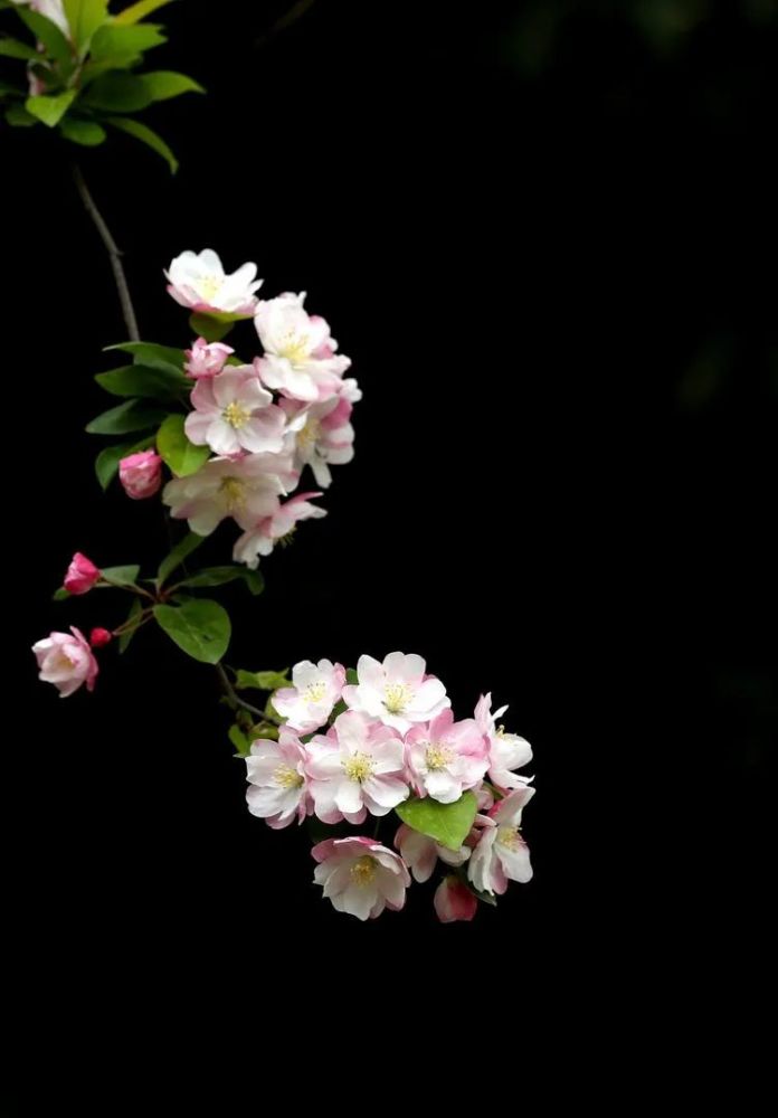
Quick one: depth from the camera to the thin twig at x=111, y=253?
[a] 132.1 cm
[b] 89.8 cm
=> [b] 89.8 cm
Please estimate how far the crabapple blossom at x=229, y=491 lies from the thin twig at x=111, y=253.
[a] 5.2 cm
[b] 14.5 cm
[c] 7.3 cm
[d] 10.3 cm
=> [b] 14.5 cm
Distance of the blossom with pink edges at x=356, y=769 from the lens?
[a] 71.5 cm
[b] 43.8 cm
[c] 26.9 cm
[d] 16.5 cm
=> [a] 71.5 cm
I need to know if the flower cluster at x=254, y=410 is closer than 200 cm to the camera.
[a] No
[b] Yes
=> [b] Yes
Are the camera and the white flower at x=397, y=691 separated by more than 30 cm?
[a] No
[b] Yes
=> [b] Yes
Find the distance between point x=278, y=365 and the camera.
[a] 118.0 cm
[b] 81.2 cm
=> [b] 81.2 cm
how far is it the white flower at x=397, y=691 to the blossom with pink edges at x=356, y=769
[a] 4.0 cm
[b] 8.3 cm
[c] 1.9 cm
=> [a] 4.0 cm
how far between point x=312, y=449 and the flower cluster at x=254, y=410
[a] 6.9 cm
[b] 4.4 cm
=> [a] 6.9 cm
